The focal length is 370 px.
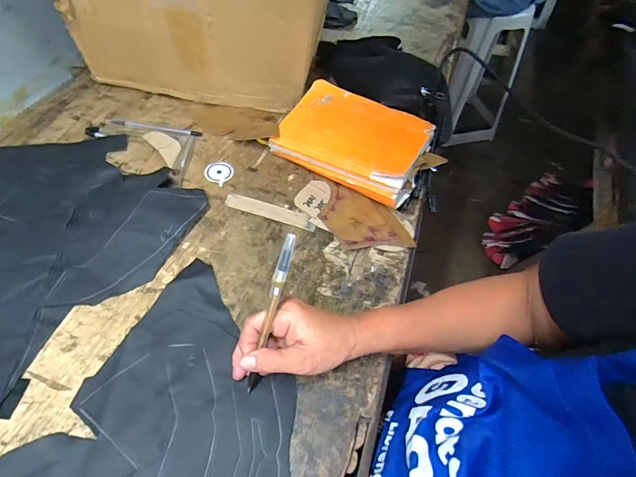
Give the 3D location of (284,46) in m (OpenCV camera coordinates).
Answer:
(-0.046, -0.269, 0.516)

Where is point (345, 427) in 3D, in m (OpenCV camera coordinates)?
(0.026, 0.176, 0.341)

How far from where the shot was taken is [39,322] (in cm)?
37.9

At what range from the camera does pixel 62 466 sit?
0.308 m

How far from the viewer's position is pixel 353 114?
53.9 cm

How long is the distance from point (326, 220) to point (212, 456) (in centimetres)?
28.7

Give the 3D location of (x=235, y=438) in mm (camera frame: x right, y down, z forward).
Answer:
(-73, 176, 325)

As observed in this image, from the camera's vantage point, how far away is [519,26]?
1382 millimetres

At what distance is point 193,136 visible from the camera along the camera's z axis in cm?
56.0

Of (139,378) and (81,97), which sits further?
(81,97)

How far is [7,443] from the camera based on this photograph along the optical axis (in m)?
0.314

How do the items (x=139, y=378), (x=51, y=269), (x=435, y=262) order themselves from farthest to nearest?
1. (x=435, y=262)
2. (x=51, y=269)
3. (x=139, y=378)

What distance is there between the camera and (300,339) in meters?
0.323

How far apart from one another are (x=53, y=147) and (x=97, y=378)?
0.359 m

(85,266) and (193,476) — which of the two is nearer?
(193,476)

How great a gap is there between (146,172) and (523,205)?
1321mm

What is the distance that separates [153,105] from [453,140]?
4.859 ft

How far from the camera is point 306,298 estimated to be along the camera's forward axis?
418 millimetres

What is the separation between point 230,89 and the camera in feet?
1.896

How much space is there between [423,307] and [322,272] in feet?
0.419

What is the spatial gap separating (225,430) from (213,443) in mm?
13

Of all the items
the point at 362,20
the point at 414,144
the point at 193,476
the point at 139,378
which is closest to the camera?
the point at 193,476

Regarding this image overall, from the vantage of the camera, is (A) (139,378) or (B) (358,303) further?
(B) (358,303)
